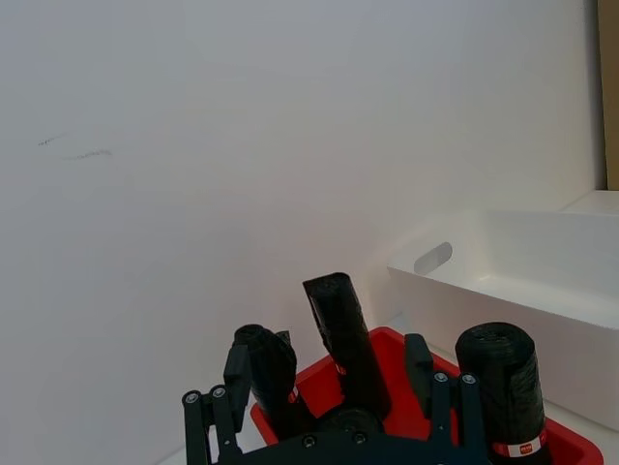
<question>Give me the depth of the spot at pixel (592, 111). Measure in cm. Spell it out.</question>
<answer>seventy-six centimetres</answer>
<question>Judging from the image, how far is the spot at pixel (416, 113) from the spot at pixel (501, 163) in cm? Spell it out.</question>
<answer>twenty-one centimetres</answer>
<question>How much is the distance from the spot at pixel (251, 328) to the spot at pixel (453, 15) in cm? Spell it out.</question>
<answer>fifty-four centimetres</answer>
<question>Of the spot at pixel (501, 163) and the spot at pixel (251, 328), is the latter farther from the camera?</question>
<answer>no</answer>
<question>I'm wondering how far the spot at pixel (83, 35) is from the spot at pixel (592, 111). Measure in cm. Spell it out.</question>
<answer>eighty-nine centimetres</answer>
